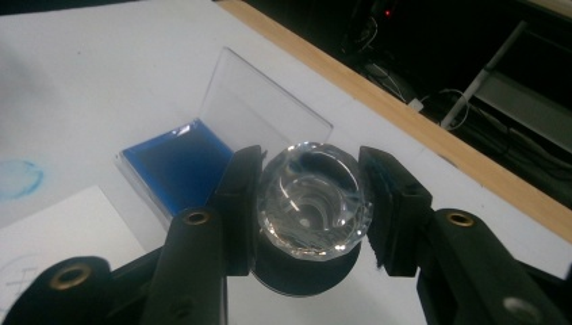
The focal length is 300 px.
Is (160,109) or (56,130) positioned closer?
(56,130)

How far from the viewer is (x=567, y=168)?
1.365 metres

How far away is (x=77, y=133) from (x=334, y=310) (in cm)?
29.5

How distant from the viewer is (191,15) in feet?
1.675

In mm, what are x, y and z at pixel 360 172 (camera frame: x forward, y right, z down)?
(91, 23, 3)

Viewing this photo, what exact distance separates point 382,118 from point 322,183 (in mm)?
351

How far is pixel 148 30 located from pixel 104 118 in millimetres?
206

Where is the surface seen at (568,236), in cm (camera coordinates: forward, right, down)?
(34.8, 33.6, 8.8)

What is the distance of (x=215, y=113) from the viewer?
31.5cm

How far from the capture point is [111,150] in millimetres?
289

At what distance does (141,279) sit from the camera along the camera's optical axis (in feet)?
0.210

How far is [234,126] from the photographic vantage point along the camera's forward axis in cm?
30.3

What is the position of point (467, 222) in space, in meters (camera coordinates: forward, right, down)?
(0.069, 0.043, 0.014)

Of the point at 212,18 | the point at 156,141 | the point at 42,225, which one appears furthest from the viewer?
the point at 212,18

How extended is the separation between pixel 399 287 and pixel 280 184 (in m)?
0.213

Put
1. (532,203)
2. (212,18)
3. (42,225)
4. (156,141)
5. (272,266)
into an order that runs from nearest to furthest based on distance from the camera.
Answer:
1. (272,266)
2. (42,225)
3. (156,141)
4. (532,203)
5. (212,18)

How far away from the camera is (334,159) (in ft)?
0.297

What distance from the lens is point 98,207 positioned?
0.246m

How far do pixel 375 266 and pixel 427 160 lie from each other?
17.8 cm

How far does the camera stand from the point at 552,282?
61mm

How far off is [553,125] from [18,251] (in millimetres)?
1801

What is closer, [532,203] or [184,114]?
[184,114]

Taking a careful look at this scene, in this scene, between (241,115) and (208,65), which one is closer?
(241,115)
